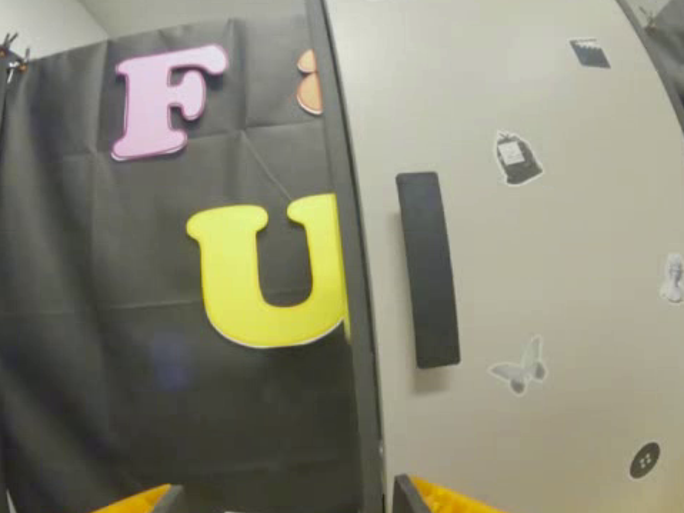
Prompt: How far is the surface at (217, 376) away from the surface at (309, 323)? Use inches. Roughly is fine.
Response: I'd say 9 in.

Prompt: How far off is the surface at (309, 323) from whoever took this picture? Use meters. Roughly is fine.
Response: 0.87 m from the camera.

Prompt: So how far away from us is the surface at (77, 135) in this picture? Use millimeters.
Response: Depth: 943 mm.

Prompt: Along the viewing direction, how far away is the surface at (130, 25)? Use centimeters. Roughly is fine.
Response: Roughly 229 cm.

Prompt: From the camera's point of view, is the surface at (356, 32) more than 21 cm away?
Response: yes

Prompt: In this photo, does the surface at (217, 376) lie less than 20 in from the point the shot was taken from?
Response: no

